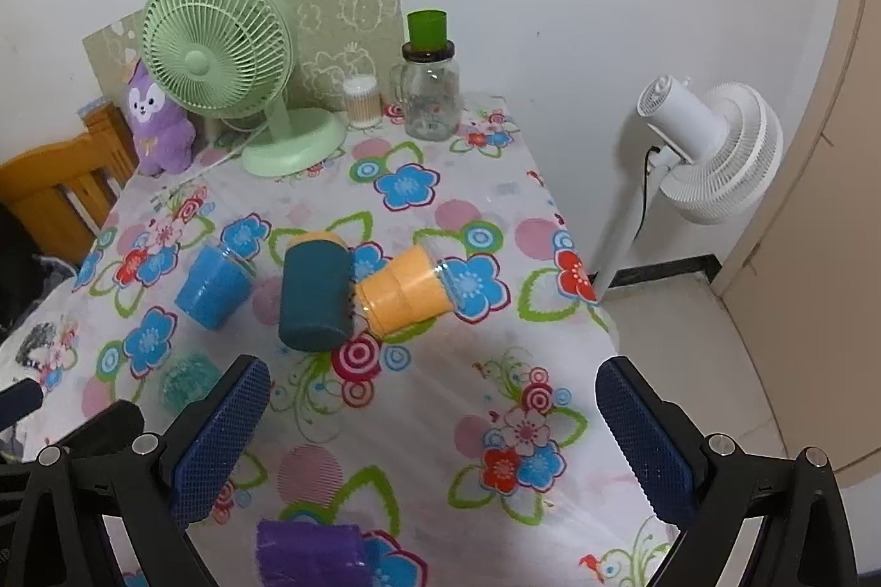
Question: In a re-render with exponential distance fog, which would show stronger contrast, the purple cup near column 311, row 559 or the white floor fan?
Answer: The purple cup.

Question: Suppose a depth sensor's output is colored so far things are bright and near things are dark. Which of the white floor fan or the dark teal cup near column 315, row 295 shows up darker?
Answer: The dark teal cup.

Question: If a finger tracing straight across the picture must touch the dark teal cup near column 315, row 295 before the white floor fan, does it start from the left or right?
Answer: Left.

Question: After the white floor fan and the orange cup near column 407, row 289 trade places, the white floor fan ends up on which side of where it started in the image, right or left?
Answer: Left.

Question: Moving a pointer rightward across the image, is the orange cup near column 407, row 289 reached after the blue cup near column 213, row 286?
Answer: Yes.

